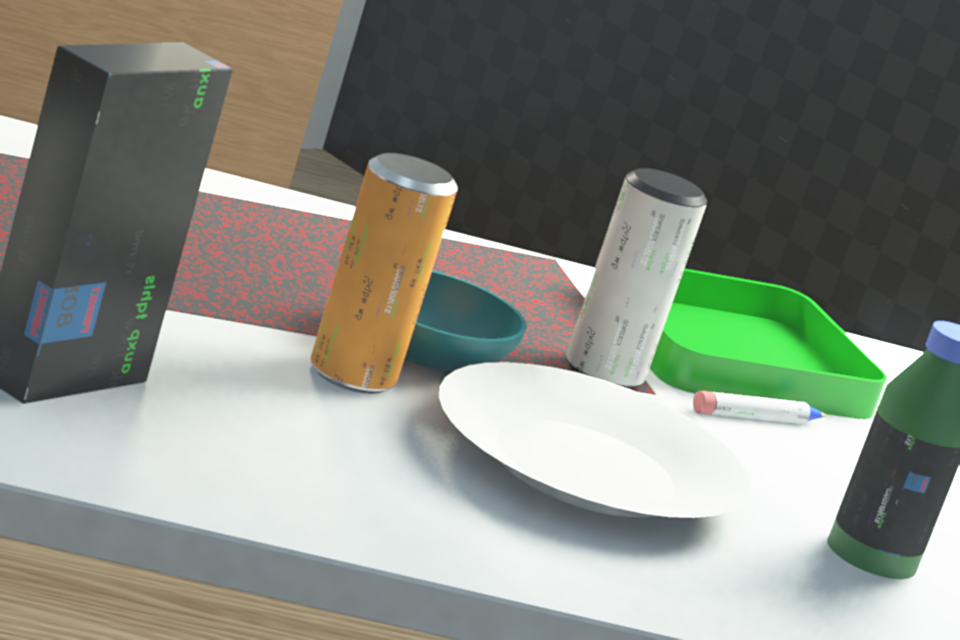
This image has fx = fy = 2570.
<question>How far does the plate at column 594, row 442 lie from the point of view of this shot?</question>
<answer>approx. 5.0 feet</answer>
<question>What's the 3D distance the can at column 383, row 273 to the box at column 104, row 215?</question>
<answer>approx. 0.7 feet</answer>
<question>how far is it the tray at column 763, row 338 to the plate at column 594, row 442</question>
<answer>approx. 1.0 feet</answer>
<question>Can you see whether the spot at pixel column 447, row 21 or the box at column 104, row 215 is farther from the camera?</question>
<answer>the spot at pixel column 447, row 21</answer>
